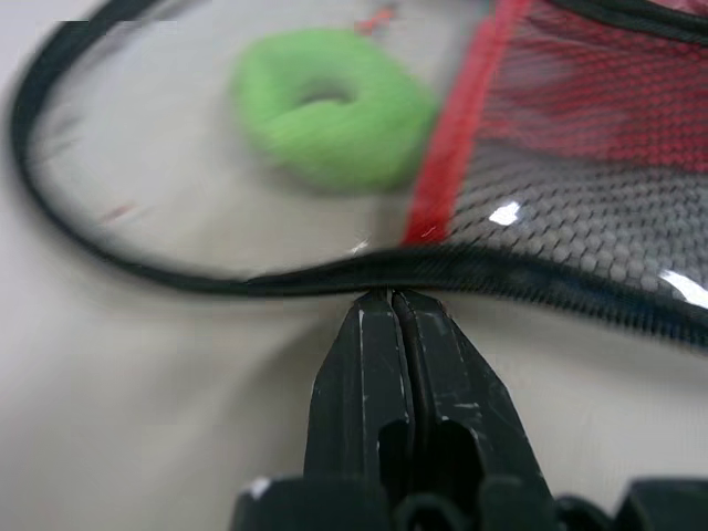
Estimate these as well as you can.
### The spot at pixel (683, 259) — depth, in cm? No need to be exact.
~10 cm

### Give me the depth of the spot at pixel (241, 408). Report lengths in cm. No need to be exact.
~9 cm

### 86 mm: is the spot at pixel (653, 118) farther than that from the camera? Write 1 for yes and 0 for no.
1

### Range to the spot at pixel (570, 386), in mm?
~87 mm

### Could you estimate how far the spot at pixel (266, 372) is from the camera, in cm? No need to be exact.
~9 cm

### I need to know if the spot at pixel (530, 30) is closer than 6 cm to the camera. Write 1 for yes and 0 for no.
0

